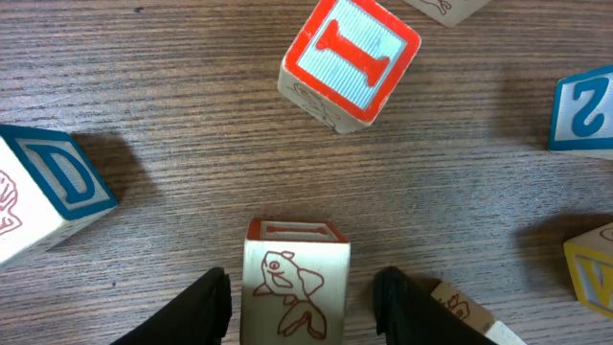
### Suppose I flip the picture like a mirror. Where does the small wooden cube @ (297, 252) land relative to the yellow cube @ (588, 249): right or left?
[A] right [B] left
[A]

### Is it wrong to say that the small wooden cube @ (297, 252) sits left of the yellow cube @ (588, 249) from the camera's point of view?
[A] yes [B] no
[B]

